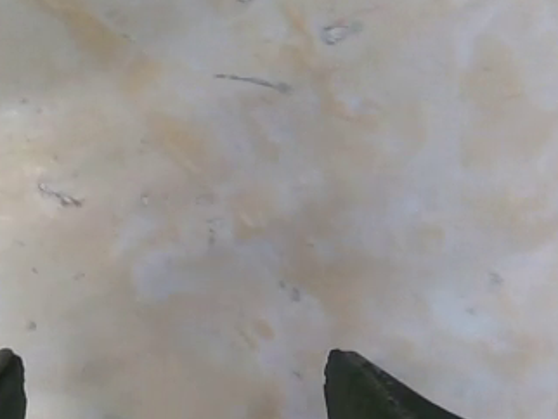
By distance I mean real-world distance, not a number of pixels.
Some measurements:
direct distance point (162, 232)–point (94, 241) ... 1.7 centimetres.
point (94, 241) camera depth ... 16.9 centimetres.
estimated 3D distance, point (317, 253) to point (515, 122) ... 6.3 centimetres.
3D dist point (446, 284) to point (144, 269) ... 8.1 centimetres.
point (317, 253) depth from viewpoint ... 18.1 centimetres.
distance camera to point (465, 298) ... 19.1 centimetres.
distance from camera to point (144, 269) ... 17.2 centimetres.
